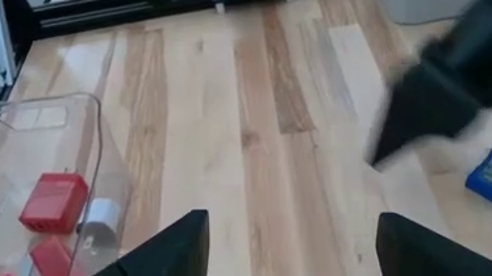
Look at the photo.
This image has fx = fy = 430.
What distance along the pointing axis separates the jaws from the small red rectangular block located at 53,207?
That'd be 27.2 cm.
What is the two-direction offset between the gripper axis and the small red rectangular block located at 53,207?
The gripper should go 20.6 cm left and 13.4 cm down.
